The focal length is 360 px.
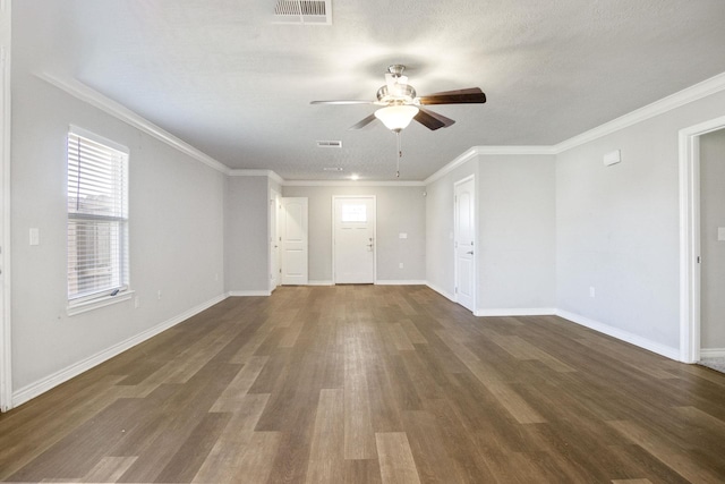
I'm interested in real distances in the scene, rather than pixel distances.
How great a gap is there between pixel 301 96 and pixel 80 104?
1.87 meters

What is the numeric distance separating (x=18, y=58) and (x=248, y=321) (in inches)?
137

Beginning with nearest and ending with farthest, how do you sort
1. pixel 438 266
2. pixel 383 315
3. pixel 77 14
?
pixel 77 14 → pixel 383 315 → pixel 438 266

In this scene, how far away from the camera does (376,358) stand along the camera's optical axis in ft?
11.2

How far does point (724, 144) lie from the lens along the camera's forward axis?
3.41 meters

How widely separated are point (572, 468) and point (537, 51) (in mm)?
2512

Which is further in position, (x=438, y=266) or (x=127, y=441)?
(x=438, y=266)

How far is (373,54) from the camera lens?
99.0 inches

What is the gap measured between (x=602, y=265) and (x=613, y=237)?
376 mm

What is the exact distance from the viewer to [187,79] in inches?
113

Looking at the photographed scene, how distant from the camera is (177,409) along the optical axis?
2416 millimetres

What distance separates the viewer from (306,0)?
1936 millimetres

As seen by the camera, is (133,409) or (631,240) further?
(631,240)

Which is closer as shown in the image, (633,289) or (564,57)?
(564,57)

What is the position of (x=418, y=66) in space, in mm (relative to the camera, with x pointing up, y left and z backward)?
(1303, -416, -2693)

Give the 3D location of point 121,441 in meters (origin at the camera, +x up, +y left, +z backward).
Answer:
(-1.13, 1.36, -2.05)

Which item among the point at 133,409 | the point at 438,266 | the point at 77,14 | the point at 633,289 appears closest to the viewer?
the point at 77,14

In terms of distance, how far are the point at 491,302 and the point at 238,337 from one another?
3463 mm

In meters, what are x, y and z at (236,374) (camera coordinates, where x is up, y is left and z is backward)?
(-1.11, 1.05, -3.03)

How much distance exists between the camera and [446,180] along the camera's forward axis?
679cm

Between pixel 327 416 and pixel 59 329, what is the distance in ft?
7.48

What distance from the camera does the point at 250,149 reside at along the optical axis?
5.19 metres

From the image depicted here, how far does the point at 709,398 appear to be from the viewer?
256cm
